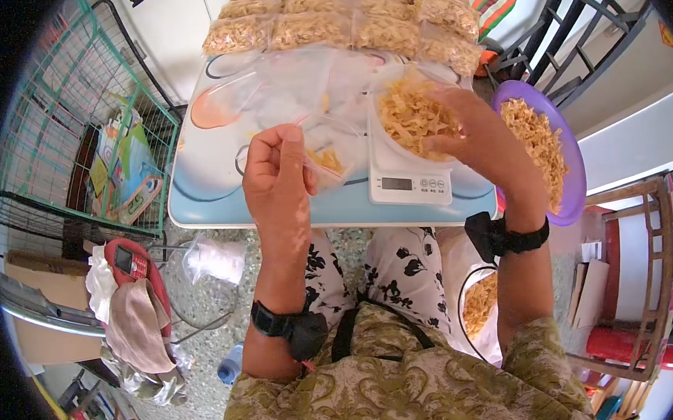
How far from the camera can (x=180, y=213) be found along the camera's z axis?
0.34m

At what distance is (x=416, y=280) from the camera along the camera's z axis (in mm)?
417

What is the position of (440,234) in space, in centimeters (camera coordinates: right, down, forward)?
(24.8, 5.7, 53.3)

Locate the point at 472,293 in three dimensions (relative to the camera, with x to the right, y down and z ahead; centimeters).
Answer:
(37.6, 23.4, 56.4)

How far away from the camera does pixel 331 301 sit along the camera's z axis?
1.379 ft

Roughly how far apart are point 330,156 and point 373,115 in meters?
0.12

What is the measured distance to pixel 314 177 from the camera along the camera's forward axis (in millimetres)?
241

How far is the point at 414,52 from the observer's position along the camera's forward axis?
0.40 metres

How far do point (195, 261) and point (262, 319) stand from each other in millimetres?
529

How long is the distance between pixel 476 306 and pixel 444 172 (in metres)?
0.45

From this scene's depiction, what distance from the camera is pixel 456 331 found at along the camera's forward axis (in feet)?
1.43

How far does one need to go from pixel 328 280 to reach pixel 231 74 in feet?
1.44

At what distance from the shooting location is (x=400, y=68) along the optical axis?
1.285 feet

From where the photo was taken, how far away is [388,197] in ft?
1.13

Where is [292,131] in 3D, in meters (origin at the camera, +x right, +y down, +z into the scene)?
(-0.044, -0.077, 0.225)

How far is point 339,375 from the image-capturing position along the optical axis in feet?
0.75
